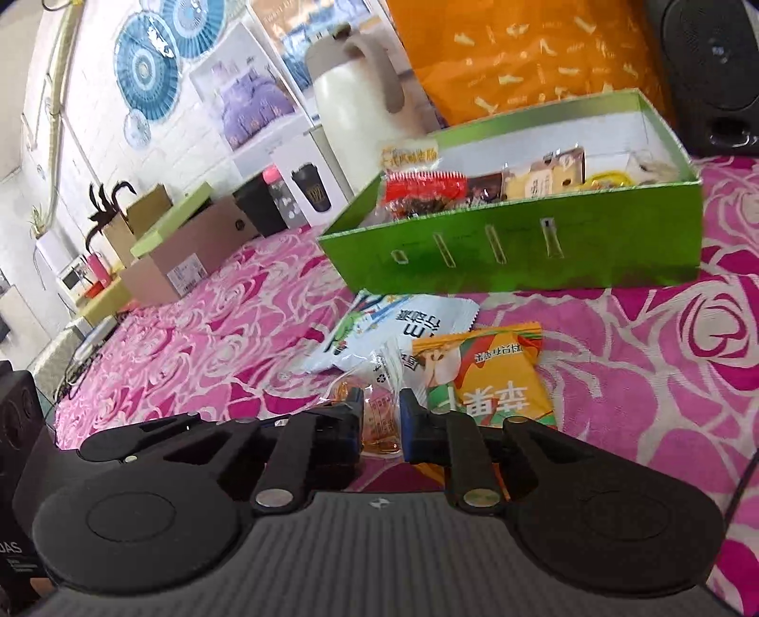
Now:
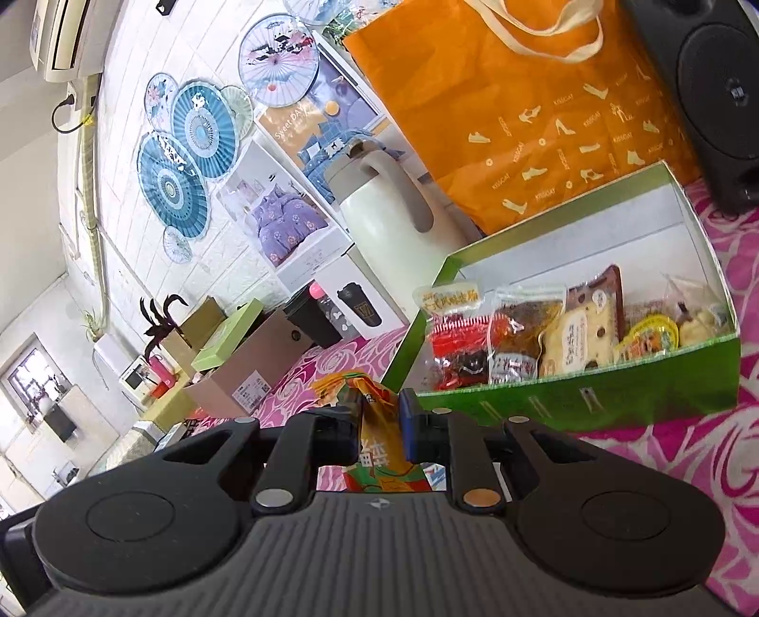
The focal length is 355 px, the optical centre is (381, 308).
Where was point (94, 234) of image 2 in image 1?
[55, 120]
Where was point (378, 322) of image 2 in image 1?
[327, 206]
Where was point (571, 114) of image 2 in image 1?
[557, 38]
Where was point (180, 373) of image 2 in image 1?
[117, 272]
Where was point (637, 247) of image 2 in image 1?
[600, 161]
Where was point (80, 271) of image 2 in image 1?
[34, 164]
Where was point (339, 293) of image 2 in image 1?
[294, 174]
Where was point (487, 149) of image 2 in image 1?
[469, 51]
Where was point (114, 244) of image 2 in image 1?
[73, 130]
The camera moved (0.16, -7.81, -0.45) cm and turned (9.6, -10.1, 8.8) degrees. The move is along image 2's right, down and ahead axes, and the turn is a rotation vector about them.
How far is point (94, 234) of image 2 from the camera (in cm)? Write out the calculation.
Same point in image 1: (55, 120)
Lens distortion: too large to triangulate
Estimated depth ≈ 105.8 cm
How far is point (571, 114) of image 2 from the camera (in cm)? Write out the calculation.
Same point in image 1: (557, 38)
Lens distortion: too large to triangulate
Estimated depth ≈ 27.8 cm
